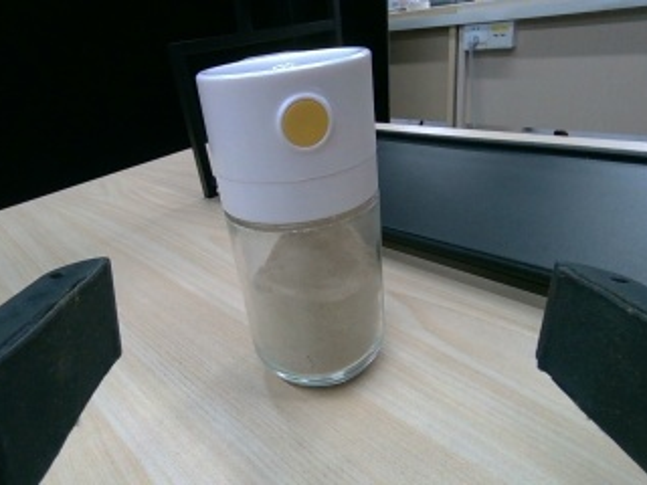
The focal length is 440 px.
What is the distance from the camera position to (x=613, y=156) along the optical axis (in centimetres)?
40.9

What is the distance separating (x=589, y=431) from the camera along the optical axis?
0.575 ft

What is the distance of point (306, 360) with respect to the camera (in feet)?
0.622

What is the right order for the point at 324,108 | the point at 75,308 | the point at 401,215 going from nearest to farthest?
the point at 75,308
the point at 324,108
the point at 401,215

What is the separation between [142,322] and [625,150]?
0.420 meters

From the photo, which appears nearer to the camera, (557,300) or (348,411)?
(557,300)

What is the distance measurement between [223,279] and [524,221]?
8.43 inches

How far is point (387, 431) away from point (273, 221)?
3.84 inches

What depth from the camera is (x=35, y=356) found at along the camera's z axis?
0.204ft

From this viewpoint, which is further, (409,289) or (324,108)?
(409,289)

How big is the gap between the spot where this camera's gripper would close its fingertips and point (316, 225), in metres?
0.046

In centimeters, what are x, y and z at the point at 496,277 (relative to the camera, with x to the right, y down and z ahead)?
(10.1, 2.1, 26.9)

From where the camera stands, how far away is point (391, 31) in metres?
1.678

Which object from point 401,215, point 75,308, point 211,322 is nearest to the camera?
point 75,308

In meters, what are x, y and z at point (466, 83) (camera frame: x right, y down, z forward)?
(0.500, -0.563, 1.602)

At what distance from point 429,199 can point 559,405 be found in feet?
0.692

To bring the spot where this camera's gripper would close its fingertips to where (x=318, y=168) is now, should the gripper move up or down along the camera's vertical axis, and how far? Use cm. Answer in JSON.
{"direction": "up", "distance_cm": 3.1}

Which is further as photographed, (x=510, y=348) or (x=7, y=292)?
(x=7, y=292)

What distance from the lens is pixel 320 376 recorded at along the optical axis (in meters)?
0.194

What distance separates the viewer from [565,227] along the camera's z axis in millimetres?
309

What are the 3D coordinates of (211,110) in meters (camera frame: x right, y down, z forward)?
(-0.038, -0.045, 0.145)

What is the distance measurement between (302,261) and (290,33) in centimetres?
32.9

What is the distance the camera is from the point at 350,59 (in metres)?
0.141

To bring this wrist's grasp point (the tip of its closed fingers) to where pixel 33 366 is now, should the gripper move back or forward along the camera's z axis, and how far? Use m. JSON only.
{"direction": "back", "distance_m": 0.051}

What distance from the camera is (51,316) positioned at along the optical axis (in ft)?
0.219

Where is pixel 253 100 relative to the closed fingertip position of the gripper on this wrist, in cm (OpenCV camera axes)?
(-2.1, -5.1, 2.3)

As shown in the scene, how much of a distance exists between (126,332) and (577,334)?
0.769 feet
